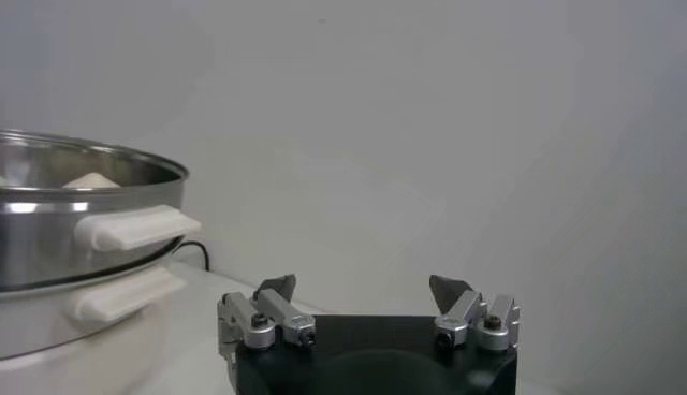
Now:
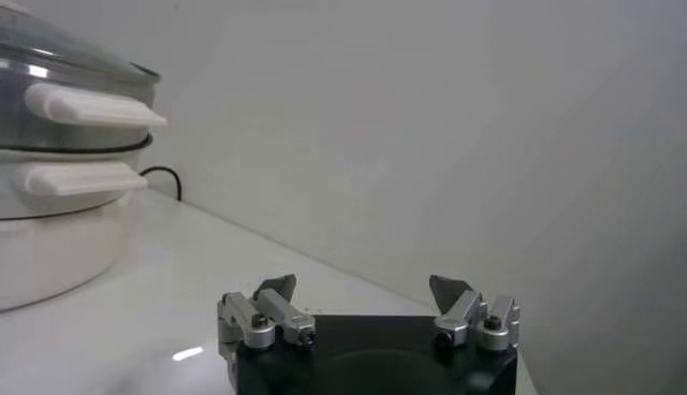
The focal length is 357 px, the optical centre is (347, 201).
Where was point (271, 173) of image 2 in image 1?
[295, 237]
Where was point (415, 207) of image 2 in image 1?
[444, 259]
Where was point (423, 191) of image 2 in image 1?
[449, 242]
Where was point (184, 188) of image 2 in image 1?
[211, 258]
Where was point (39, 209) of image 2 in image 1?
[88, 330]
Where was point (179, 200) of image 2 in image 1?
[207, 270]
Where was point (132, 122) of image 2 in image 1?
[170, 236]
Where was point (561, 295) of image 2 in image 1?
[609, 337]
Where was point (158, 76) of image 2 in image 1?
[187, 172]
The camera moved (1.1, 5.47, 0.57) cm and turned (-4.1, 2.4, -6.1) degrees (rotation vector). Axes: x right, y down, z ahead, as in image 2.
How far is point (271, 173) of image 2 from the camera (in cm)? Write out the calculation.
In image 1: (295, 237)
Lens distortion: small
With the camera's turn undone = (295, 237) rotated by (4.1, -2.4, 6.1) degrees = (278, 205)
Disparity in y = 205 - 173 = 32 px
Pixels from centre = 205 - 201 = 4 px
Depth = (focal length · move down - pixels from centre · move ahead) / disparity = (357 · 5.47 - 4 · 0.57) / 32 = (1952.79 - 2.28) / 32 = 1950.51 / 32 = 61.0 cm
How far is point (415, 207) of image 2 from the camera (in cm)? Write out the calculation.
In image 1: (444, 259)
Lens distortion: small
With the camera's turn undone = (444, 259) rotated by (4.1, -2.4, 6.1) degrees = (422, 242)
Disparity in y = 242 - 207 = 35 px
Pixels from centre = 242 - 201 = 41 px
Depth = (focal length · move down - pixels from centre · move ahead) / disparity = (357 · 5.47 - 41 · 0.57) / 35 = (1952.79 - 23.37) / 35 = 1929.42 / 35 = 55.1 cm
